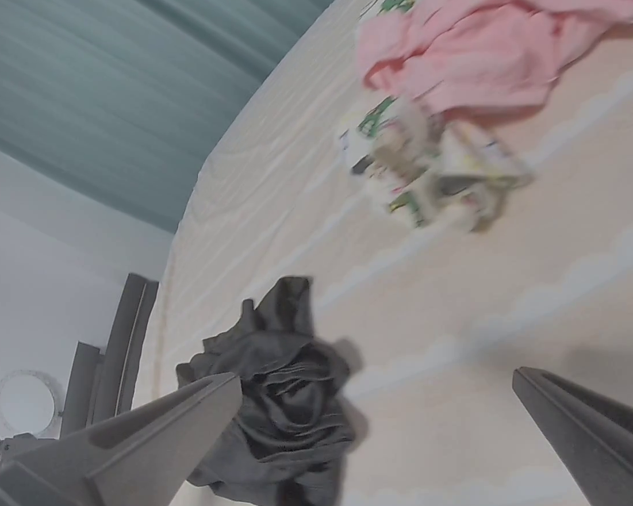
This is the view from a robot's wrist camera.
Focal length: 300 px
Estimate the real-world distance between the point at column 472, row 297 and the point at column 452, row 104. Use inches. 4.5 in
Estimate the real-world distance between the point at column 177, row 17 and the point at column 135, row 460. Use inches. 69.7 in
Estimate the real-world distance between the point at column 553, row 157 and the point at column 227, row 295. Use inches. 17.5 in
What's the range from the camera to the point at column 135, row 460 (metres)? 0.054 m
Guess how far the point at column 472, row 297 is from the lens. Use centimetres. 14.8 cm
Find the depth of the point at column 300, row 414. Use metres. 0.206 m
